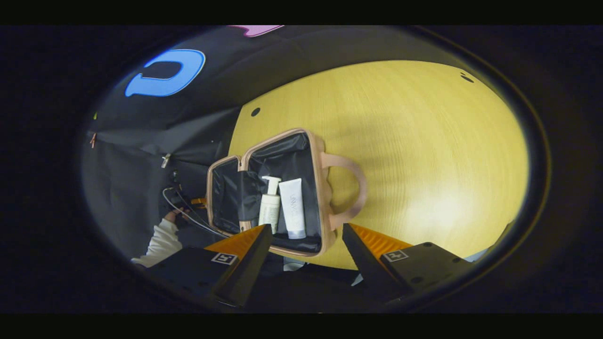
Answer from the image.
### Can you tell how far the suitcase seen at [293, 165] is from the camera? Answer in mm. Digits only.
341

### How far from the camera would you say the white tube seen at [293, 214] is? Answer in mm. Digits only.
316

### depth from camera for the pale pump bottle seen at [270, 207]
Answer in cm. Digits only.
34.4

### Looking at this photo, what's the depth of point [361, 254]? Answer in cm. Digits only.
8.8

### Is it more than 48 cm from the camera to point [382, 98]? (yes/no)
no

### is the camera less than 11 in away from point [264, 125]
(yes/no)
no

